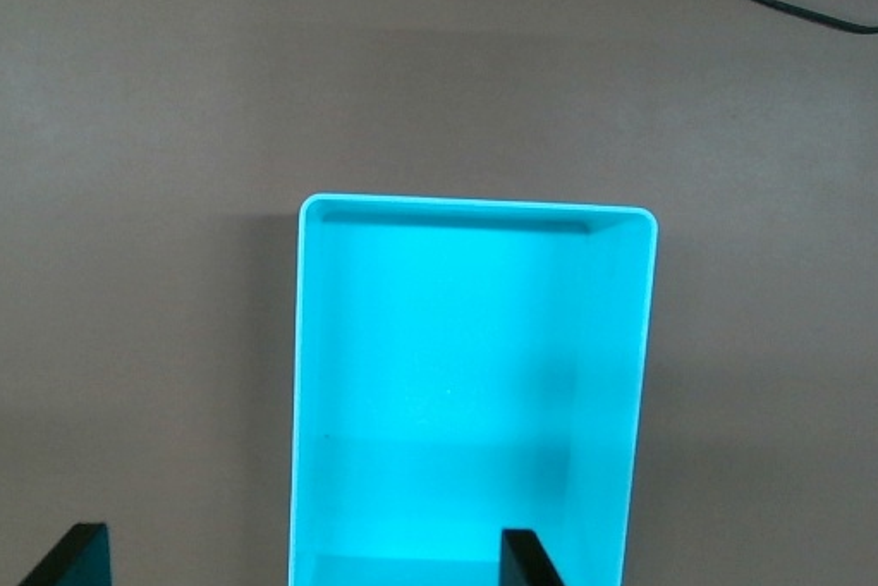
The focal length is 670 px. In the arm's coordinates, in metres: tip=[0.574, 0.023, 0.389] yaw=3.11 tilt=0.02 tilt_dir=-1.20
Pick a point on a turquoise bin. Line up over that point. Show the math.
Turquoise bin: at (475, 330)
Where the gripper would land: (340, 324)
Error right in the picture ≈ 0.112 m
Error up in the picture ≈ -0.006 m
Picture right, in the arm's axes = (cos(yaw), sin(yaw)) = (cos(3.11), sin(3.11)) = (-1.000, 0.032)
Picture up, in the arm's axes = (-sin(yaw), cos(yaw)) = (-0.032, -1.000)
Move = error right · picture right + error up · picture up = 0.112 · (-1.000, 0.032) + (-0.006) · (-0.032, -1.000) = (-0.112, 0.010) m
Target = tip + move = (0.574, 0.023) + (-0.112, 0.010) = (0.462, 0.033) m
Length of the move = √((-0.112)² + 0.010²) = 0.112 m
Lined up before the move (within 0.02 m)? 0.112 ≥ 0.02, so no
